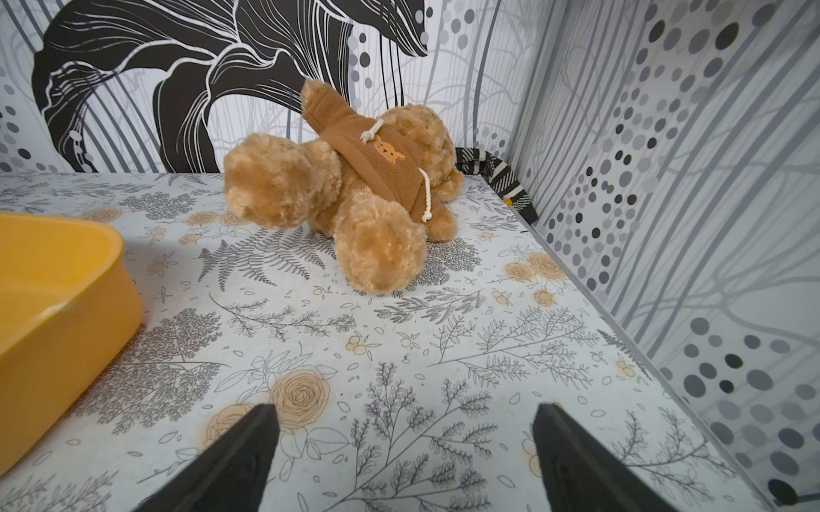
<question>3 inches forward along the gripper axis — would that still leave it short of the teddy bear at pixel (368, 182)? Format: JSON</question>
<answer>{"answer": true}</answer>
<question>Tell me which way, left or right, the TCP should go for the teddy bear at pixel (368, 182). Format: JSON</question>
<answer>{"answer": "left"}</answer>
